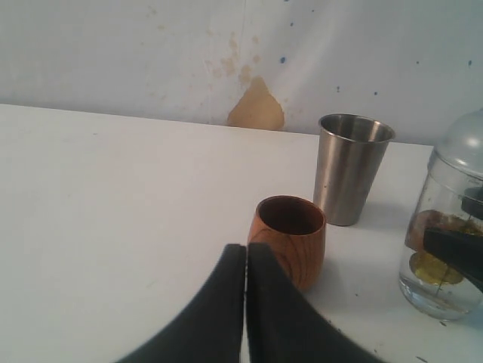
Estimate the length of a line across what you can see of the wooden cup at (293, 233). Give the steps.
Physical size ≈ 8.0 cm
Opposite edges: (259, 202), (322, 261)
Size in the image = √((322 - 259)² + (261 - 202)²) = 86 px
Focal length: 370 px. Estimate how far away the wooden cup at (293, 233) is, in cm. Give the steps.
Depth = focal length × physical size / size in the image = 370 × 8.0 / 86 = 34.4 cm
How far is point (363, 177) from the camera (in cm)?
42.6
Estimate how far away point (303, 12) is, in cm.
65.9
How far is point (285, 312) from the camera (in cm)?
7.7
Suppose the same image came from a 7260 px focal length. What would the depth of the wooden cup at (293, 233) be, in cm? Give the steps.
Depth = focal length × physical size / size in the image = 7260 × 8.0 / 86 = 675.3 cm
